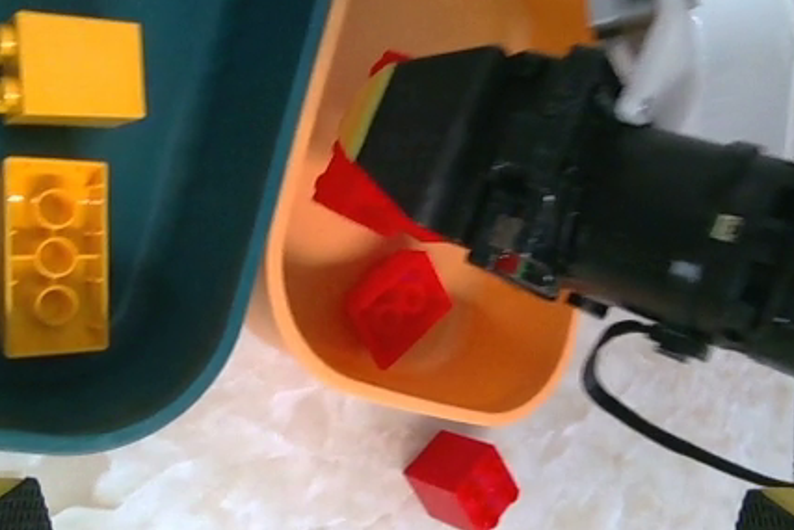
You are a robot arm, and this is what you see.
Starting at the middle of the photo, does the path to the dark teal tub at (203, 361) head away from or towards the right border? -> away from
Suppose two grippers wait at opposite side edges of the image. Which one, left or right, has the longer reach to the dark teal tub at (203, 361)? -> right
